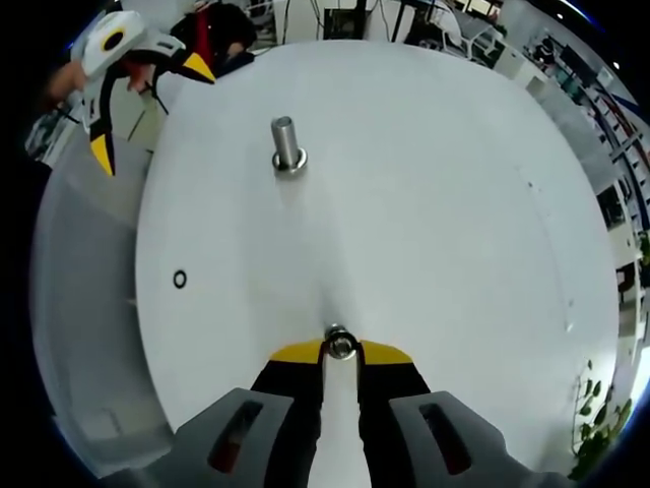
**How far does the camera sit from the spot at pixel <309, 276> in centimeters? Tell me briefly.**
18.1 centimetres, roughly.

**closer to camera: the spot at pixel <515, 216> or the spot at pixel <395, 358>? Tell me briefly.**
The spot at pixel <395, 358>, it seems.

**Depth check: which is nearer the camera, the spot at pixel <368, 339> or the spot at pixel <430, 166>? Tell me briefly.**
Pretty sure it's the spot at pixel <368, 339>.

